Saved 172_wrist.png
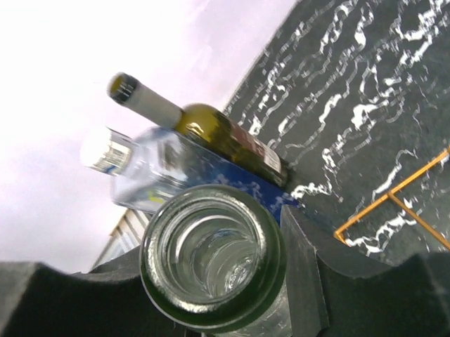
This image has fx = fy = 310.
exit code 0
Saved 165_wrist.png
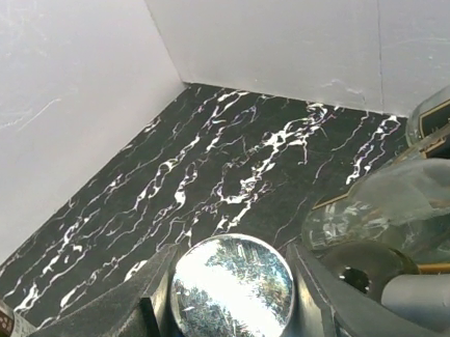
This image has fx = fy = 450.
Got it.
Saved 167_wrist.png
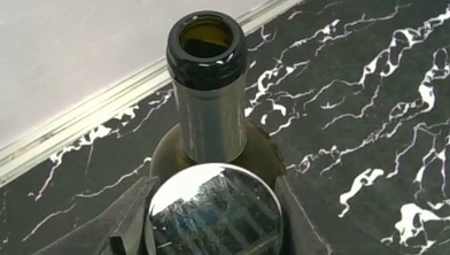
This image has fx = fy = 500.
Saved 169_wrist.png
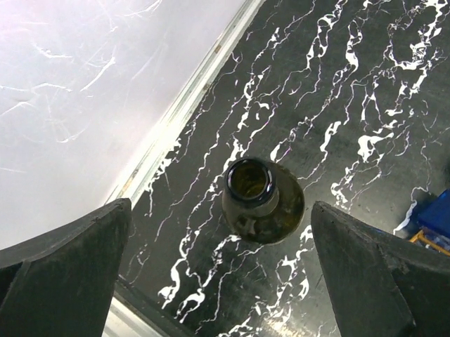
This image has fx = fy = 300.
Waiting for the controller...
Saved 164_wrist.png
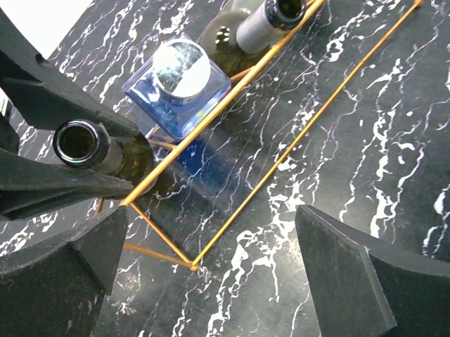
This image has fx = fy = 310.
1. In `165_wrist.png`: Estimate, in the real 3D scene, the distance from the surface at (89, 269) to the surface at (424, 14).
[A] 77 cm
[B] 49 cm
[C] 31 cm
B
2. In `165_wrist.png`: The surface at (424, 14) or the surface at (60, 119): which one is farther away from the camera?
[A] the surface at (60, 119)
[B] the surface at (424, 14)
A
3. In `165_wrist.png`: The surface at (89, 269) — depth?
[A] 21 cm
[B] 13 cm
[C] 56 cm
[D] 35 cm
C
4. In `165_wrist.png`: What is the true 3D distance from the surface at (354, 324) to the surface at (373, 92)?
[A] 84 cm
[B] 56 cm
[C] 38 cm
B
